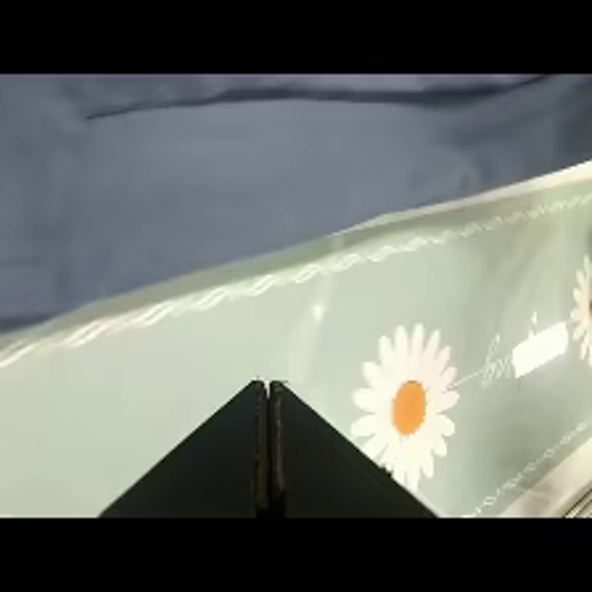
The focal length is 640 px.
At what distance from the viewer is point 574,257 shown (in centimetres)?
60.9

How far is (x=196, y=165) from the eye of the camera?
32.6cm

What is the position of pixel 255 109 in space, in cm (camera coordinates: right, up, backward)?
(-1.1, 10.7, -34.6)

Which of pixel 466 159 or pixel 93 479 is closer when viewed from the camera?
pixel 93 479

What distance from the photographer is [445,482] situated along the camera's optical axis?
48.4 cm

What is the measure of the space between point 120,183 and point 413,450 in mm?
284

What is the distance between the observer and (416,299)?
0.451 meters

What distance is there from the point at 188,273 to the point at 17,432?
112mm

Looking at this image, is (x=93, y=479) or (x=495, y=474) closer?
(x=93, y=479)

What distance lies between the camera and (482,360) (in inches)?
20.13

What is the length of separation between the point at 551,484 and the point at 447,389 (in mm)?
202

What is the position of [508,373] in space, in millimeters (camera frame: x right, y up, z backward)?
(198, -58, -540)

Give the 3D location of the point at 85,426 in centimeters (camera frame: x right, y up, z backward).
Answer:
(-8.9, -5.6, -29.6)

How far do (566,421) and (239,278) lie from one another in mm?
423

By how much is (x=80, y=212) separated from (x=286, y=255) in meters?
0.126

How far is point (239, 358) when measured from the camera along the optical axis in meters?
0.352

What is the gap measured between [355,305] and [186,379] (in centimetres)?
13.2

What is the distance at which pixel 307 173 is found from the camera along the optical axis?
0.376m

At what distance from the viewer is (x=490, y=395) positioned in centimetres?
52.1

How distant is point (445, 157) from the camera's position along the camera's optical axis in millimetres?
462

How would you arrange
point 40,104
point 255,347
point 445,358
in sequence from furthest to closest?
point 445,358
point 255,347
point 40,104

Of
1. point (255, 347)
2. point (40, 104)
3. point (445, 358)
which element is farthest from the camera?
point (445, 358)

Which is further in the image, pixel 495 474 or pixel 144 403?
pixel 495 474
